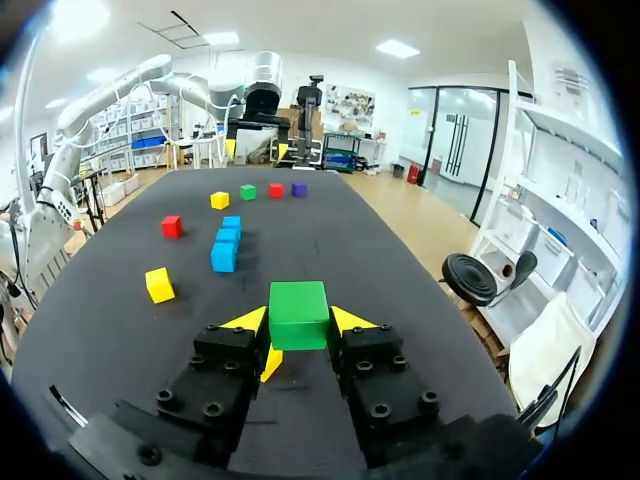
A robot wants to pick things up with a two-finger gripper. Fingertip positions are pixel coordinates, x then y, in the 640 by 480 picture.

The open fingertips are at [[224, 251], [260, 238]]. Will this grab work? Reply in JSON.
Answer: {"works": false, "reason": "misses"}

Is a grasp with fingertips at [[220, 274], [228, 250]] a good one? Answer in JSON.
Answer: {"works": true}

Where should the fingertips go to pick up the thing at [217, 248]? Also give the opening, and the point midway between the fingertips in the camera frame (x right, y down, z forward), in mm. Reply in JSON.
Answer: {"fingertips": [[207, 261], [241, 262]], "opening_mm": 52, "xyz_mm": [-116, 43, 285]}

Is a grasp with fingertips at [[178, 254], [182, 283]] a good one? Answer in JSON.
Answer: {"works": false, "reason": "misses"}

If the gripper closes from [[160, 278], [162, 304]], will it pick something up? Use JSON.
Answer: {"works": true}

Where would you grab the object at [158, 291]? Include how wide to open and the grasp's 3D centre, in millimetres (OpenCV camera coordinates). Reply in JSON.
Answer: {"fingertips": [[145, 295], [180, 284]], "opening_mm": 53, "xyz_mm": [-182, 74, 217]}

